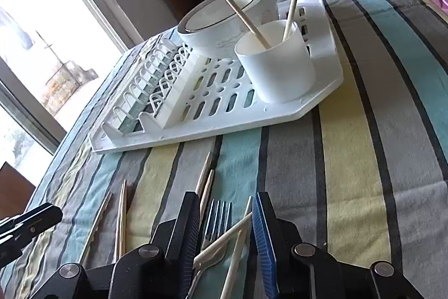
width of the white cylindrical holder cup at (281, 73):
6.2 cm
the white dish rack distance from viewpoint:
36.8 cm
distance from camera to the white cylindrical holder cup at (281, 73):
23.5 cm
the metal fork at (217, 222) camera depth:
21.4 cm
